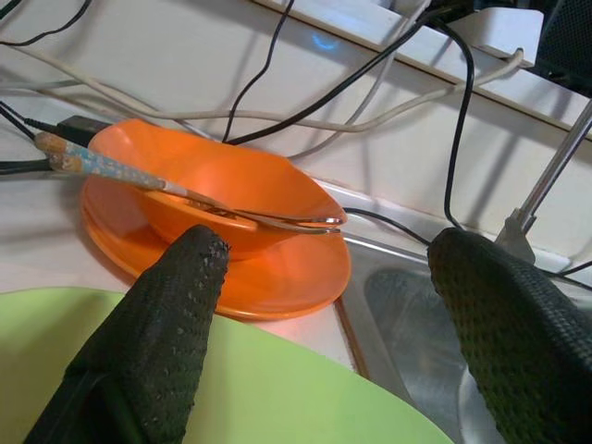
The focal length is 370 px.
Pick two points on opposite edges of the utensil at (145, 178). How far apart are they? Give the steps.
True size ≈ 14.3 cm
Opposite edges: (37, 147), (326, 232)
Apparent size = sqrt((326 - 37)^2 + (232 - 147)^2) = 301 px
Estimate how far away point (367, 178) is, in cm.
47.9
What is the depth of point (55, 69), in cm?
38.1
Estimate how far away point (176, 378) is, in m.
0.066
